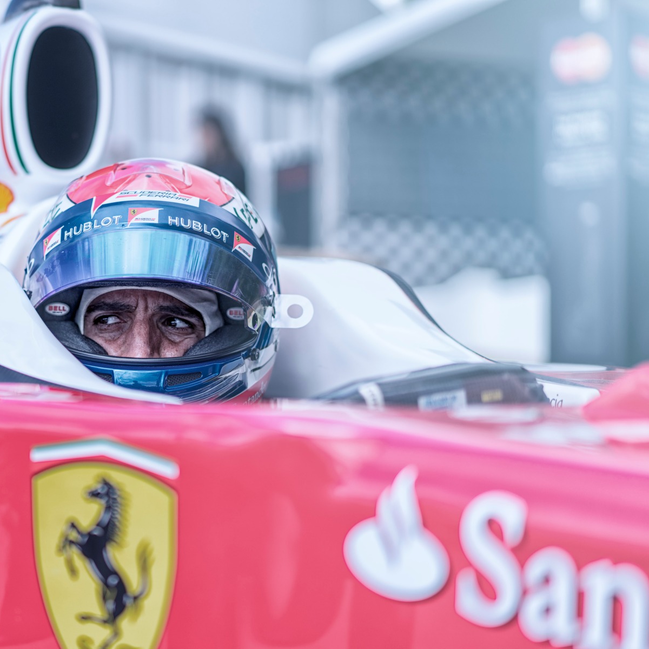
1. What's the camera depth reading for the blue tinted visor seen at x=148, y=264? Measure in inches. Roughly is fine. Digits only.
58
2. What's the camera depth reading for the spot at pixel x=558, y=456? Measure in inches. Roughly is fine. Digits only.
39
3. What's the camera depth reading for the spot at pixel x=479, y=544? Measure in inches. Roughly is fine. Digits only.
39
